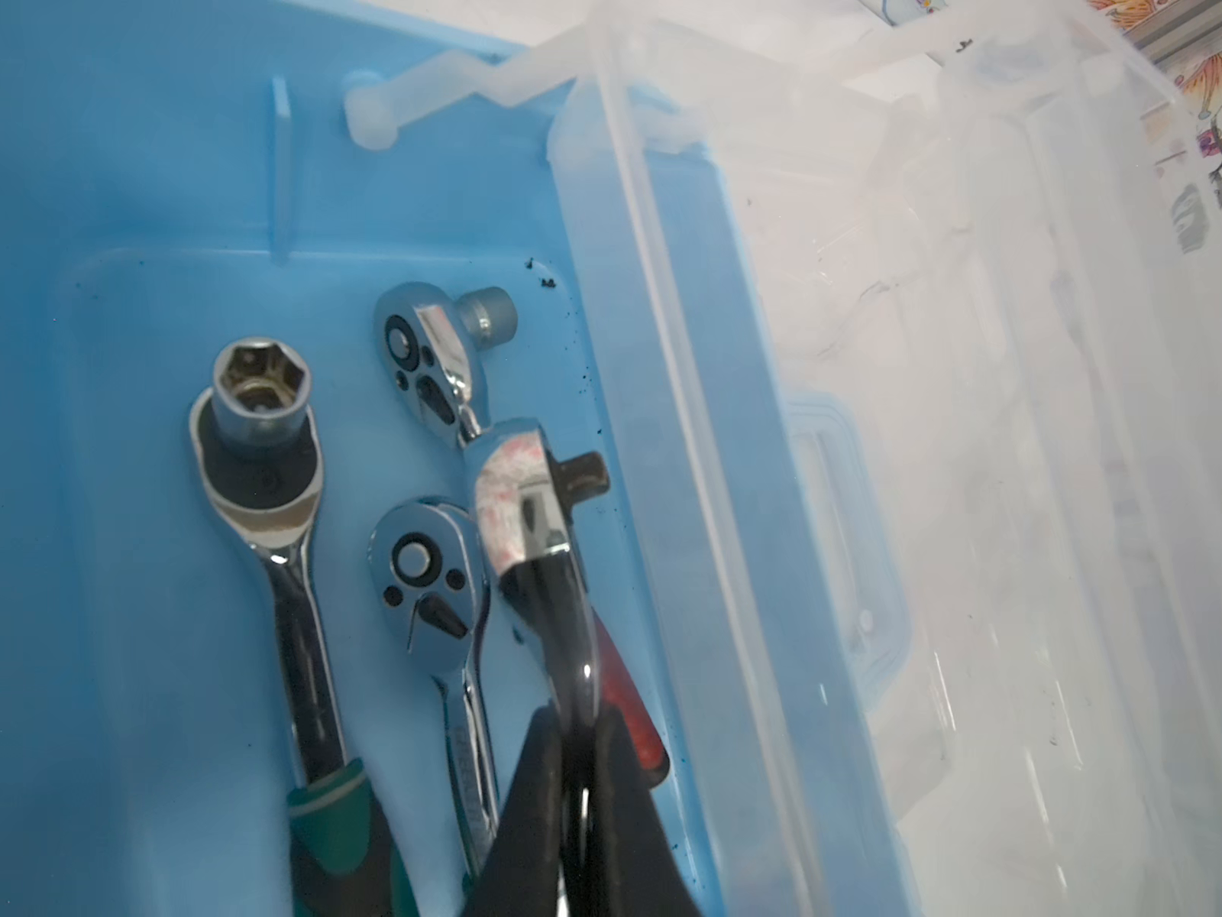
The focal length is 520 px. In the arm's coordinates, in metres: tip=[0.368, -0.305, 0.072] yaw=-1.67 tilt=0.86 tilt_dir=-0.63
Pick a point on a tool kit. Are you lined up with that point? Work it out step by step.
Tool kit: pixel (89, 159)
Spot straight below the gripper: (483, 698)
Offset right in the image ~ -0.088 m
Offset up in the image ~ 0.097 m
Image right, in the arm's axes = (cos(yaw), sin(yaw)) = (cos(-1.67), sin(-1.67)) = (-0.099, -0.995)
Image up, in the arm's axes = (-sin(yaw), cos(yaw)) = (0.995, -0.099)
Move = offset right * image right + offset up * image up = -0.088 * (-0.099, -0.995) + 0.097 * (0.995, -0.099) = (0.105, 0.078) m
Target = tip + move = (0.368, -0.305) + (0.105, 0.078) = (0.473, -0.227) m
Length of the move = sqrt(0.105**2 + 0.078**2) = 0.131 m
Lined up (within 0.02 m)? 0.131 >= 0.02, so no
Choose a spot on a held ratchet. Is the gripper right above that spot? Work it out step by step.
Held ratchet: pixel (526, 509)
Spot straight below the gripper: (483, 698)
Offset right in the image ~ -0.017 m (measured parallel to the ground, though from here the point appears right of the landing spot)
Offset up in the image ~ 0.038 m
Image right, in the arm's axes = (cos(yaw), sin(yaw)) = (cos(-1.67), sin(-1.67)) = (-0.099, -0.995)
Image up, in the arm's axes = (-sin(yaw), cos(yaw)) = (0.995, -0.099)
Move = offset right * image right + offset up * image up = -0.017 * (-0.099, -0.995) + 0.038 * (0.995, -0.099) = (0.039, 0.013) m
Target = tip + move = (0.368, -0.305) + (0.039, 0.013) = (0.407, -0.292) m
Length of the move = sqrt(0.039**2 + 0.013**2) = 0.041 m
Lined up (within 0.02 m)? 0.041 >= 0.02, so no
